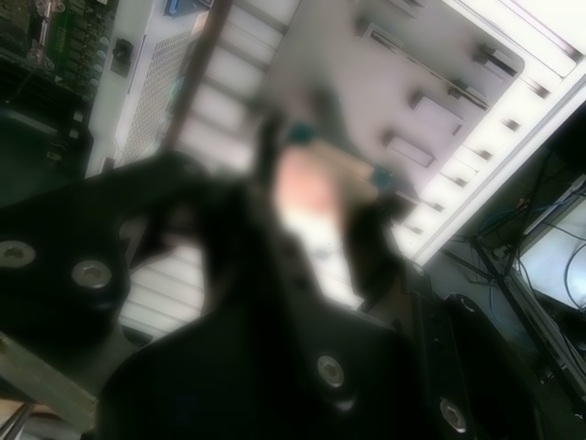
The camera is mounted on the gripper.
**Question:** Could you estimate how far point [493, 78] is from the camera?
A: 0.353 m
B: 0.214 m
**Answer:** A

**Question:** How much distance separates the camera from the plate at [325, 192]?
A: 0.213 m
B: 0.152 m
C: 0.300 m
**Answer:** B

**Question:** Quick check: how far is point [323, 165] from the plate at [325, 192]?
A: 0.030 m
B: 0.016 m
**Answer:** B

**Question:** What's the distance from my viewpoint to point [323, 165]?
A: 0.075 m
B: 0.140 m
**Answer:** B

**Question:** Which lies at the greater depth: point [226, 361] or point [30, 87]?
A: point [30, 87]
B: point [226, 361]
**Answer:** A

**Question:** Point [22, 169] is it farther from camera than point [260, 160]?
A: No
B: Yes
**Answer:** B

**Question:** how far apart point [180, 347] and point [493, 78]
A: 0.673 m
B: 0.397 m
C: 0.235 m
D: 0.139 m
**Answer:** B

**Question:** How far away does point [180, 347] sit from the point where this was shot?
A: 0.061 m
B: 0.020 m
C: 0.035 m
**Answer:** A

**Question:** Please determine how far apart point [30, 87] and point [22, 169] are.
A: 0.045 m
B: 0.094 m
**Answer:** B

